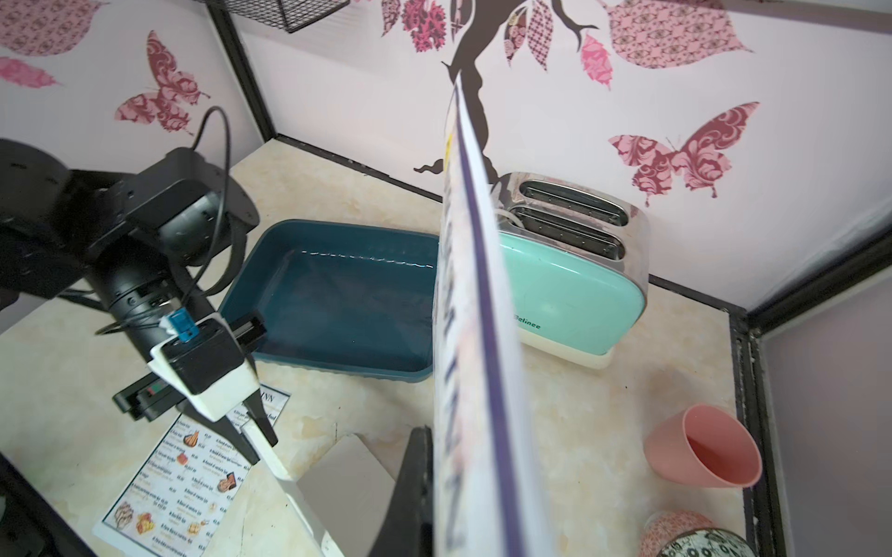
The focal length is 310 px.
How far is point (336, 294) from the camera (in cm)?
58.0
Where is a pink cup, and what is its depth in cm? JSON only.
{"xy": [701, 465], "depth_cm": 34.1}
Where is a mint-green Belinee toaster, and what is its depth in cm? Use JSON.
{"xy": [574, 235], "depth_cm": 42.0}
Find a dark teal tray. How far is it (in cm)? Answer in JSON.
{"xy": [336, 283], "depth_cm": 59.4}
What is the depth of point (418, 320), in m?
0.554
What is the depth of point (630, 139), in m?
0.517
